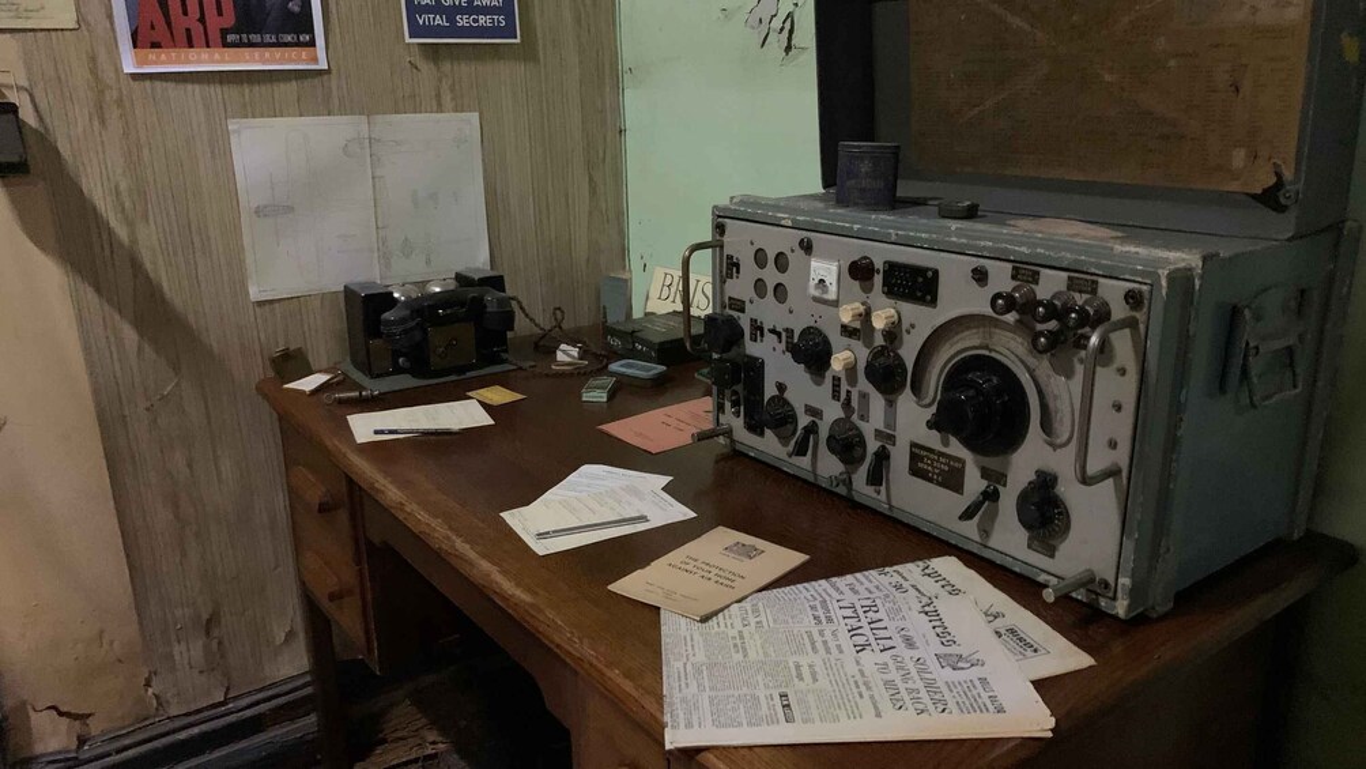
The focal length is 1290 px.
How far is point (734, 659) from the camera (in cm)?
124.7
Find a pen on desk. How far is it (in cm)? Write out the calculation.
Pixel: (592, 526)
Edges: (536, 535), (649, 516)
Size in the image = sqrt((649 - 536)**2 + (535 - 516)**2) = 115 px
Real size ~ 13.5 cm
Depth = focal length * real size / size in the image = 1290 * 13.5 / 115 = 151.4 cm
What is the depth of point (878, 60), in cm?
171.3
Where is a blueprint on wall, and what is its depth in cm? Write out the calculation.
Pixel: (357, 202)
Edges: (240, 207), (482, 189)
Size in the image = sqrt((482 - 240)**2 + (207 - 189)**2) = 243 px
Real size ~ 42.9 cm
Depth = focal length * real size / size in the image = 1290 * 42.9 / 243 = 227.7 cm
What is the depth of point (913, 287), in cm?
142.2
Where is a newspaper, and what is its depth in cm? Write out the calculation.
Pixel: (842, 673)
Edges: (665, 670), (1023, 675)
Size in the image = sqrt((1023 - 665)**2 + (675 - 670)**2) = 358 px
Real size ~ 33.9 cm
Depth = focal length * real size / size in the image = 1290 * 33.9 / 358 = 122.2 cm
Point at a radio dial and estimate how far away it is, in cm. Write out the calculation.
Pixel: (983, 406)
Edges: (957, 364), (1010, 451)
Size in the image = sqrt((1010 - 957)**2 + (451 - 364)**2) = 102 px
Real size ~ 10.7 cm
Depth = focal length * real size / size in the image = 1290 * 10.7 / 102 = 135.3 cm
